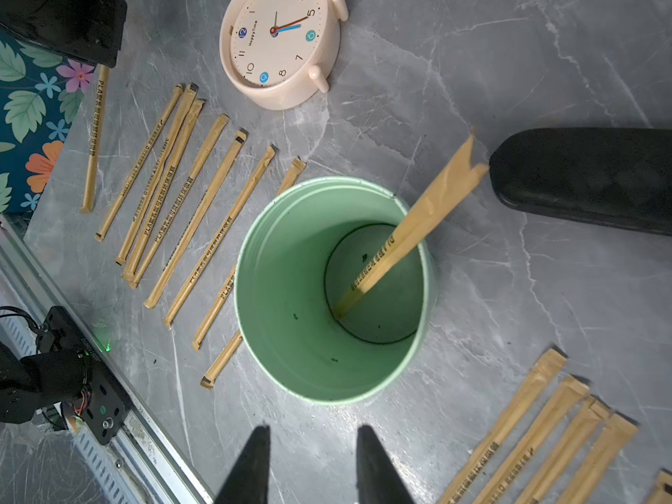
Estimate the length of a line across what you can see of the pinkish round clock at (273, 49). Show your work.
Real size ≈ 12.7 cm
Opposite edges: (220, 49), (338, 49)
Size in the image = 338 - 220 = 118 px
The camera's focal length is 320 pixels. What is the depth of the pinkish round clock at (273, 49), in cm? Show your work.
Distance from the camera = focal length * real size / size in the image = 320 * 12.7 / 118 = 34.4 cm
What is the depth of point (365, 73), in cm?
31.3
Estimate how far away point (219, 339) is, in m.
0.366
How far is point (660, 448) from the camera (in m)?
0.220
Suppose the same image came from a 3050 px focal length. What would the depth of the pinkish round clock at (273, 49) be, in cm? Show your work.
Distance from the camera = focal length * real size / size in the image = 3050 * 12.7 / 118 = 328.3 cm
